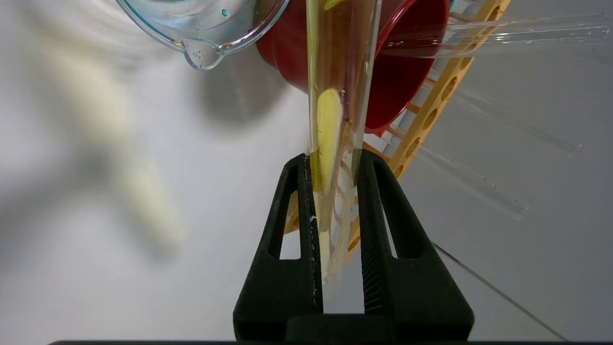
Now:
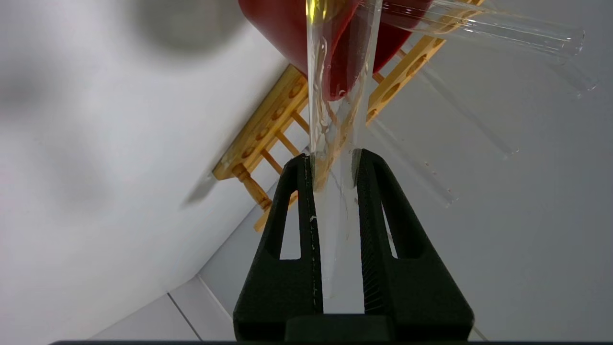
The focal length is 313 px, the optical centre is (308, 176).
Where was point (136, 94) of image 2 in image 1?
[207, 164]
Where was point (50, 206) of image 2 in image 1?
[147, 273]
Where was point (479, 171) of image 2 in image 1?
[550, 181]
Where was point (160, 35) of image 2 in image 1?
[221, 112]
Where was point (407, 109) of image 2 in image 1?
[453, 134]
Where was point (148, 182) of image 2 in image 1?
[223, 243]
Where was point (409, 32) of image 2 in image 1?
[432, 59]
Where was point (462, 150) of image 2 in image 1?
[524, 163]
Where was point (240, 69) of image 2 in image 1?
[287, 128]
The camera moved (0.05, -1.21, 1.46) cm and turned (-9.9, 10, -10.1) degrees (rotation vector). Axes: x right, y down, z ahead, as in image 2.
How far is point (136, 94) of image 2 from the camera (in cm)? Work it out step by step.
In image 1: (207, 164)
Lens distortion: small
Corrected for the turn = (207, 164) rotated by (9.9, -10, 10.1) degrees = (148, 81)
Disparity in y = 81 − 94 = -13 px
Pixels from centre = 81 − 176 = -95 px
Depth = (focal length × move down − pixels from centre × move ahead) ÷ disparity = (313 × (-1.21) − (-95) × 1.46) ÷ (-13) = (-378.73 − (-138.7)) ÷ (-13) = -240.03 ÷ (-13) = 18.5 cm
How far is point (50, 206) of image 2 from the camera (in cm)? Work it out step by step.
In image 1: (147, 273)
Lens distortion: small
Corrected for the turn = (147, 273) rotated by (9.9, -10, 10.1) degrees = (66, 187)
Disparity in y = 187 − 206 = -19 px
Pixels from centre = 187 − 176 = 11 px
Depth = (focal length × move down − pixels from centre × move ahead) ÷ disparity = (313 × (-1.21) − 11 × 1.46) ÷ (-19) = (-378.73 − 16.06) ÷ (-19) = -394.79 ÷ (-19) = 20.8 cm
